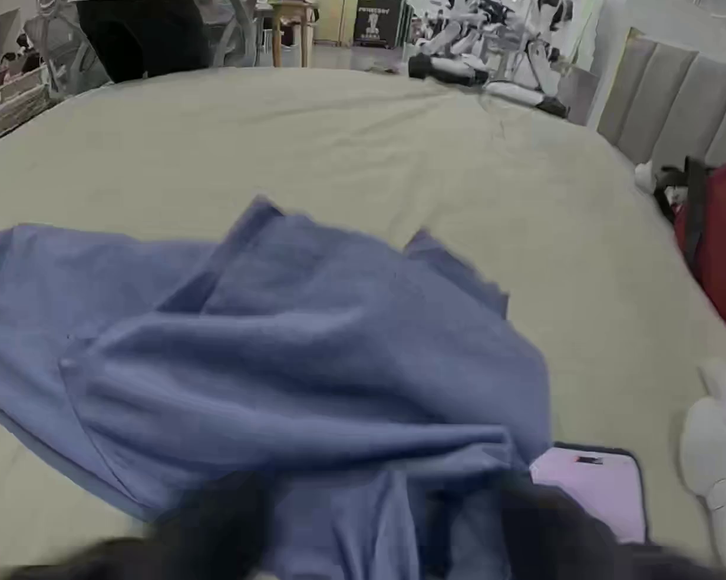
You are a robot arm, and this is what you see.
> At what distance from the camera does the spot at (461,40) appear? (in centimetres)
290.0 centimetres
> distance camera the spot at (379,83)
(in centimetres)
71.8 centimetres
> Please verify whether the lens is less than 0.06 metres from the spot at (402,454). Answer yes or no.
No
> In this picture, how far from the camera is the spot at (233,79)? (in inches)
28.6 inches
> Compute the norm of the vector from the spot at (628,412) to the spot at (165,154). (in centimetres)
52.1 centimetres
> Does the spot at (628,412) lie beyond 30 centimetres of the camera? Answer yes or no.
No
